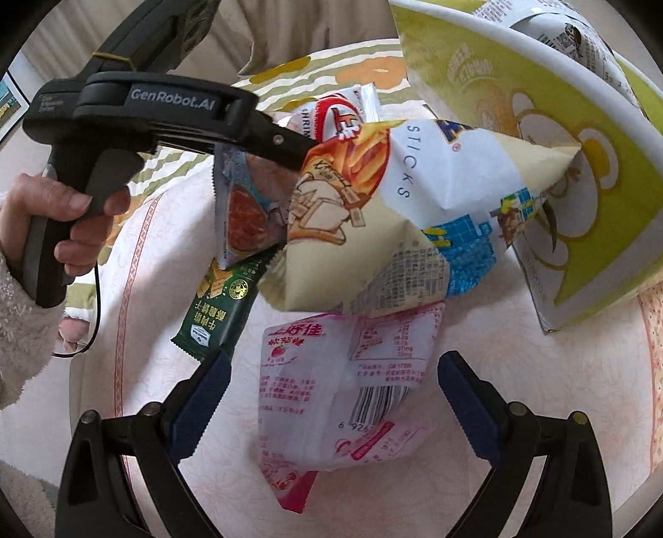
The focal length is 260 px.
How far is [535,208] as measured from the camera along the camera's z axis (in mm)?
66

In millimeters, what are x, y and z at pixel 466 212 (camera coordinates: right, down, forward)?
(45, -19, 76)

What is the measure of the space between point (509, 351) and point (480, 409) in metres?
0.066

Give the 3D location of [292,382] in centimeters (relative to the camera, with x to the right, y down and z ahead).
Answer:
(-1.5, 4.2, 8.9)

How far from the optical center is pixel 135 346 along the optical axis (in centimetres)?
18.1

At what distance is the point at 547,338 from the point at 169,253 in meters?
0.308

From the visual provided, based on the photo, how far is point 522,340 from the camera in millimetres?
111

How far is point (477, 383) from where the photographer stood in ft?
0.248

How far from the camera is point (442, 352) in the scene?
0.400ft

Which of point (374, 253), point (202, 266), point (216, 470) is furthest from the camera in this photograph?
point (202, 266)

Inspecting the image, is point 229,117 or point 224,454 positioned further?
point 224,454

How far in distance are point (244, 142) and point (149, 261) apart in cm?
20.3

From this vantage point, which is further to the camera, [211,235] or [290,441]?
[211,235]

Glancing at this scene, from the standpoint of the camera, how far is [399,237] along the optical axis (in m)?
0.080

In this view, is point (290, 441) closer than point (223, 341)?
Yes

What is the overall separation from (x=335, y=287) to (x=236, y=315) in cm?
11.5

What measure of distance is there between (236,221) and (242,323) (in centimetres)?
6.6

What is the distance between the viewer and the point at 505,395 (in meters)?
0.101

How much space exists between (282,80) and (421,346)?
1.041 m

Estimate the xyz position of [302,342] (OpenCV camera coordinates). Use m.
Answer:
(-0.012, 0.031, 0.104)

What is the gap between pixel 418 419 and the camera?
11.0cm

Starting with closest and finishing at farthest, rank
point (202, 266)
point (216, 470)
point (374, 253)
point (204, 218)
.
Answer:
point (374, 253), point (216, 470), point (202, 266), point (204, 218)

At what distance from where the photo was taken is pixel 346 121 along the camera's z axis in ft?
0.450
